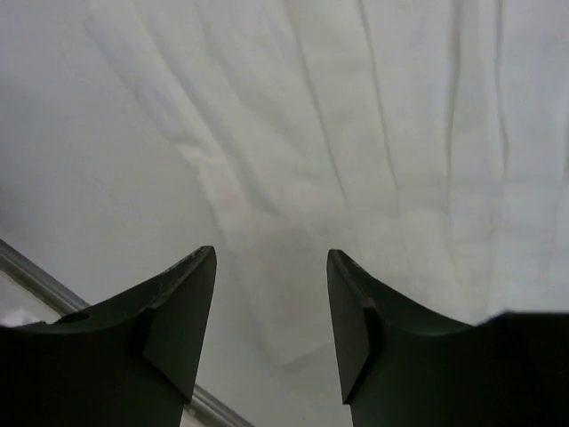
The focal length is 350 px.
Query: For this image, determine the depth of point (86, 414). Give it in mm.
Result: 61 mm
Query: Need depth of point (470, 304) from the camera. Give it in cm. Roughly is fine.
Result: 29 cm
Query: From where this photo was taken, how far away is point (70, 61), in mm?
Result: 332 mm
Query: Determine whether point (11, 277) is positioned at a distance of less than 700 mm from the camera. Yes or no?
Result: Yes
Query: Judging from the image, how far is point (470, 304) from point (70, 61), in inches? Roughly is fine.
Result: 17 in
